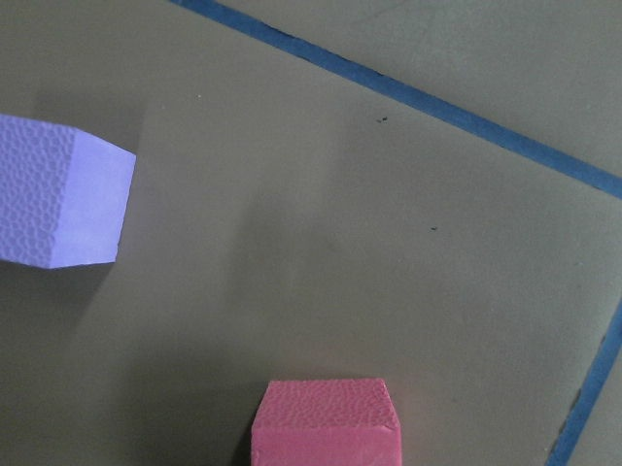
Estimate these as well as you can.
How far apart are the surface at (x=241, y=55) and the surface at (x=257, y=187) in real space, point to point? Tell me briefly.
Just about 7.3 centimetres.
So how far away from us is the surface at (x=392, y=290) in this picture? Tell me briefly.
Around 24.0 centimetres.
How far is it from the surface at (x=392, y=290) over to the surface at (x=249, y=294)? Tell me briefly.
About 7.7 centimetres, straight-line.
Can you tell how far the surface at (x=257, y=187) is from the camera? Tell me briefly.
Somewhere near 24.3 centimetres.
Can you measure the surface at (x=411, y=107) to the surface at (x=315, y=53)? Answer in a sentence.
They're about 6.0 centimetres apart.
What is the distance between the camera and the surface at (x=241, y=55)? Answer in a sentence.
The surface at (x=241, y=55) sits about 24.5 centimetres away.
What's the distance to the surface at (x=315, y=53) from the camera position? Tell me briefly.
Depth: 24.4 centimetres.
